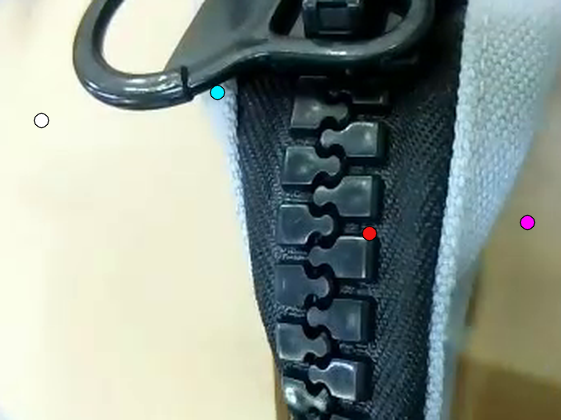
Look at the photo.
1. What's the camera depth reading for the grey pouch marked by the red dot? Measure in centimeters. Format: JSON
{"value_cm": 6.9}
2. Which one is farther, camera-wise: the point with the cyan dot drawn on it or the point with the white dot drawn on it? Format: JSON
{"value": "point with the white dot drawn on it"}
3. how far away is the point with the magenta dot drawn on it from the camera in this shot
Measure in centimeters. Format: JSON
{"value_cm": 22.9}
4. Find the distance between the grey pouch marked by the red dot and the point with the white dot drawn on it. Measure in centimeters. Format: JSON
{"value_cm": 22.0}
